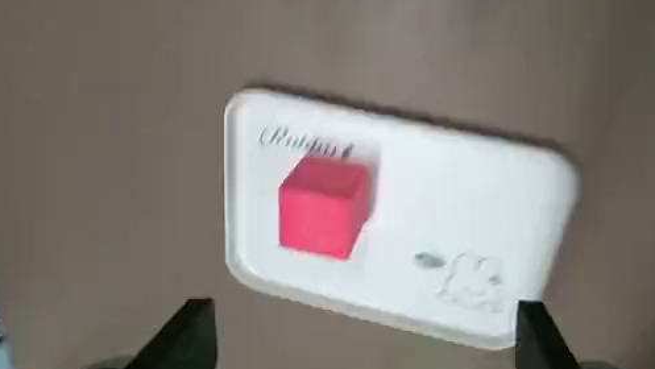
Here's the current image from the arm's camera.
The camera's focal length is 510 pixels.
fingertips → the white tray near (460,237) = 12.6 inches
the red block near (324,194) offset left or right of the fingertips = 2.1 inches to the left
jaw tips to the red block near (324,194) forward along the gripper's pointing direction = 10.0 inches
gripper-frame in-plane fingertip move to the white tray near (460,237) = 2.4 inches to the right, 2.9 inches down
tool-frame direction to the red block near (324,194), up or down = down
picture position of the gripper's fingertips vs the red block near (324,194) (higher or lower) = lower
